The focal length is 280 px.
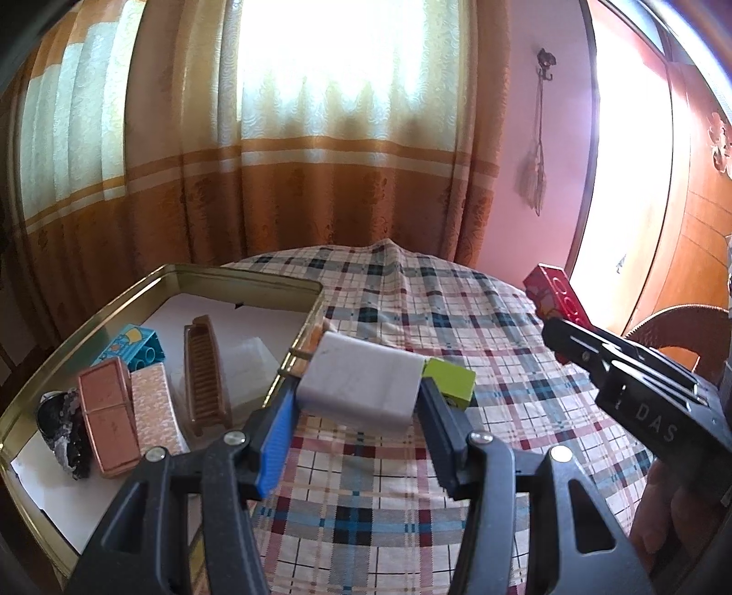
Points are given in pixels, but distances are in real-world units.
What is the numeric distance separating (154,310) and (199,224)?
48.7 cm

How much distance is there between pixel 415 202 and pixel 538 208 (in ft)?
1.42

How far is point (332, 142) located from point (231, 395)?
23.65 inches

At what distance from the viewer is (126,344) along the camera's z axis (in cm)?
16.7

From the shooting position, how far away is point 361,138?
55.9cm

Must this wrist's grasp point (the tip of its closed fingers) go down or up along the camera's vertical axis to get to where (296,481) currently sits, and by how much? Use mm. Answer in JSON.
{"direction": "down", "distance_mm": 69}

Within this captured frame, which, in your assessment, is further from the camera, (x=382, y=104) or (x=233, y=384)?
(x=382, y=104)

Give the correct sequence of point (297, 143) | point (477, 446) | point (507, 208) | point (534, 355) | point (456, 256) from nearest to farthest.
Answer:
1. point (477, 446)
2. point (534, 355)
3. point (297, 143)
4. point (456, 256)
5. point (507, 208)

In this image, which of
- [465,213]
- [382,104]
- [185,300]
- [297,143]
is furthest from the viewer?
[465,213]

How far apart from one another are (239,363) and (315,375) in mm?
97

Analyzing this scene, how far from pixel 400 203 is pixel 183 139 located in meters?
0.60

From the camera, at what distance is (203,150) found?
1.769 ft

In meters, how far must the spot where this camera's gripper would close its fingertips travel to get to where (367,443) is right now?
0.07

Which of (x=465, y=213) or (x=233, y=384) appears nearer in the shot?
(x=233, y=384)

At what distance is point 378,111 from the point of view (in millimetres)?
502

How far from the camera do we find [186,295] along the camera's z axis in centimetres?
28.2

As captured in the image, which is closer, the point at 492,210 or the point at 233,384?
the point at 233,384

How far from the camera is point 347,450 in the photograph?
0.17m

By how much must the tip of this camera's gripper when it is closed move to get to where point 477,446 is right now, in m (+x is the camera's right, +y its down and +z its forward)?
(0.036, 0.005, -0.060)

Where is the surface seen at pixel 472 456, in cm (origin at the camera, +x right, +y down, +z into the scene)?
(3.4, 4.3, 7.1)

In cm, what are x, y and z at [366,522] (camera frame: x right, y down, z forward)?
(0.5, 11.9, 12.7)

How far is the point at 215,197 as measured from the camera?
604 millimetres

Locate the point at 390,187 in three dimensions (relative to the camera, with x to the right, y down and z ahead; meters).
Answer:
(0.080, -0.305, 0.629)

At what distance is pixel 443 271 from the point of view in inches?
15.33

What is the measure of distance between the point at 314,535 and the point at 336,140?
693 millimetres

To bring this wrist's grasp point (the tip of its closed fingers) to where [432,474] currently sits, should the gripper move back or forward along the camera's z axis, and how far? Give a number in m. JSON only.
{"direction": "forward", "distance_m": 0.023}

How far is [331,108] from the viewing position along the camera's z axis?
51.5 cm
